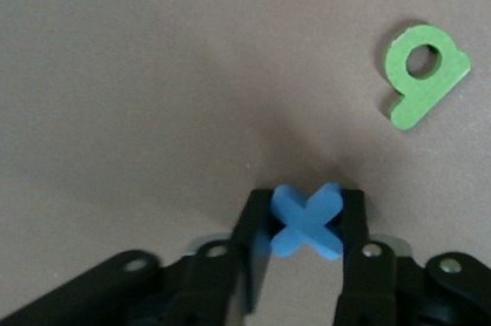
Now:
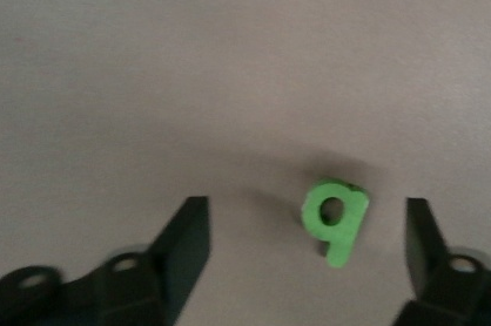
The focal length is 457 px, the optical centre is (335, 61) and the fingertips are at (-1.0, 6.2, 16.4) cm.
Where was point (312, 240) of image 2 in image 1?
[383, 86]
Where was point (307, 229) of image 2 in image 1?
[385, 69]
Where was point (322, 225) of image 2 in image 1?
[404, 73]
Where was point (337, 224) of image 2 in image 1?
[422, 79]
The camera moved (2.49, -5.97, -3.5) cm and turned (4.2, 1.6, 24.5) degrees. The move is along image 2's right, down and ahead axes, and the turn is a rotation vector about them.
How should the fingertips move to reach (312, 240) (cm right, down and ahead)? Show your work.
In image 1: (383, 86)
Lens distortion: small
With the camera's turn undone = (383, 86) rotated by (-4.2, -1.6, -24.5) degrees = (384, 99)
Disparity in y = 99 - 240 = -141 px
Pixels from centre = 99 - 61 = 38 px
Depth = (focal length * move down - pixels from centre * move ahead) / disparity = (457 * (-5.97) - 38 * (-3.5)) / (-141) = (-2728.29 - (-133)) / (-141) = -2595.29 / (-141) = 18.4 cm
Right of the camera = (x - centre x) * depth / focal length = (312 - 335) * 18.4 / 457 = -0.9 cm
Down from the camera = (y - centre y) * depth / focal length = (240 - 61) * 18.4 / 457 = 7.2 cm
From the fingertips = (right, down, depth) - fingertips = (-0.9, 7.2, 18.4) - (-1.0, 6.2, 16.4) = (0.1, 1.0, 2.0) cm
Between the fingers? no
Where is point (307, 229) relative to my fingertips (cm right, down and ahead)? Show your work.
In image 1: (385, 69)
Lens distortion: small
With the camera's turn undone = (385, 69) rotated by (-4.2, -1.6, -24.5) degrees = (378, 83)
Disparity in y = 83 - 229 = -146 px
Pixels from centre = 83 - 61 = 22 px
Depth = (focal length * move down - pixels from centre * move ahead) / disparity = (457 * (-5.97) - 22 * (-3.5)) / (-146) = (-2728.29 - (-77)) / (-146) = -2651.29 / (-146) = 18.2 cm
Right of the camera = (x - centre x) * depth / focal length = (307 - 335) * 18.2 / 457 = -1.1 cm
Down from the camera = (y - centre y) * depth / focal length = (229 - 61) * 18.2 / 457 = 6.7 cm
From the fingertips = (right, down, depth) - fingertips = (-1.1, 6.7, 18.2) - (-1.0, 6.2, 16.4) = (-0.1, 0.5, 1.8) cm
Between the fingers? no
